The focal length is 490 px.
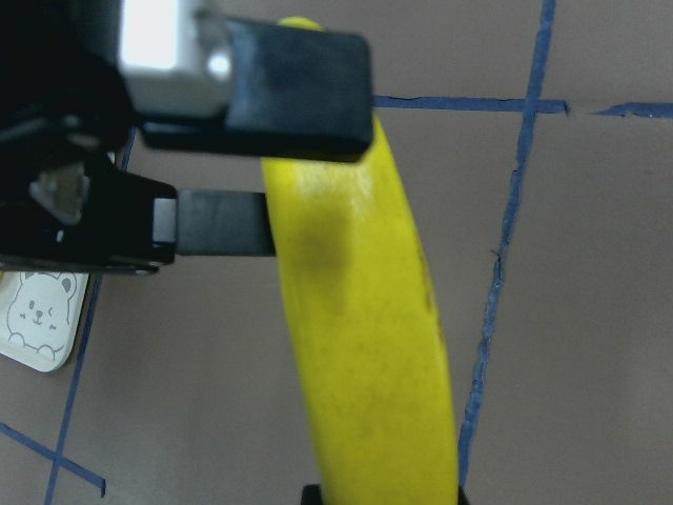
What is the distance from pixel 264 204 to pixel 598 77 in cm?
28.5

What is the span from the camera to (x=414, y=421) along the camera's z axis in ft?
0.396

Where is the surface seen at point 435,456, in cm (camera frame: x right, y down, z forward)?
(2.5, 5.1, 12.2)

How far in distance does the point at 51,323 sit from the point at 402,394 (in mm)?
538

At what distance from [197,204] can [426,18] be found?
312mm

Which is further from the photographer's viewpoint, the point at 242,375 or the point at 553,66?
the point at 242,375

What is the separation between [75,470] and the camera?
0.497 metres

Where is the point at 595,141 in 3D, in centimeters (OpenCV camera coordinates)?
(17.6, -7.5, 33.2)

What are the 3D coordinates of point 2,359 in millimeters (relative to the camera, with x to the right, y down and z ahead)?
(-393, 127, 568)

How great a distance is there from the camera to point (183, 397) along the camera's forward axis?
1.482ft

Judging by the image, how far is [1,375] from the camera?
565mm

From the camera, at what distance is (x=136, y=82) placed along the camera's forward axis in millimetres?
75

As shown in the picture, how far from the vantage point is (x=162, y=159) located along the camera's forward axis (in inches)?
19.76

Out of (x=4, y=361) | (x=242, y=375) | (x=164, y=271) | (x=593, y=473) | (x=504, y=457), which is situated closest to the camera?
(x=593, y=473)

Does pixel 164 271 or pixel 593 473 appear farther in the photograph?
pixel 164 271

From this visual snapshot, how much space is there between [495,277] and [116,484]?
40.8cm

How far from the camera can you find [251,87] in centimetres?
8.2

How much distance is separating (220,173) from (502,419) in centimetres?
32.5

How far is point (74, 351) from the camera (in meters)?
0.521

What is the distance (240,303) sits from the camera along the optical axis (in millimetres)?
439

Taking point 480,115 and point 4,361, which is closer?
point 480,115

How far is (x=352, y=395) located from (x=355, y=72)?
2.95 inches

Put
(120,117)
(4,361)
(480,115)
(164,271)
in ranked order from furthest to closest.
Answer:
(4,361)
(164,271)
(480,115)
(120,117)
